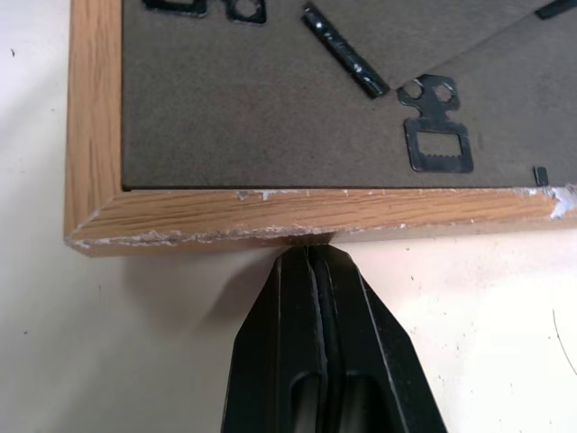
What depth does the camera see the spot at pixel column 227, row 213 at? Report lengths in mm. Around 70 mm.
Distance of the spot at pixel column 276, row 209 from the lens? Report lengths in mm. Around 73 mm.
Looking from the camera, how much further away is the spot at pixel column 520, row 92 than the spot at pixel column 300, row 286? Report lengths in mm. Around 44 mm.
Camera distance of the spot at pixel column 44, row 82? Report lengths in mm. Around 100 mm.
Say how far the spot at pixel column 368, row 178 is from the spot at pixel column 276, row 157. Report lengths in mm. Around 23 mm.
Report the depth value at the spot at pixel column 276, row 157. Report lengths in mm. Around 80 mm.
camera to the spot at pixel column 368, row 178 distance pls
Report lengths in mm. Around 85 mm.
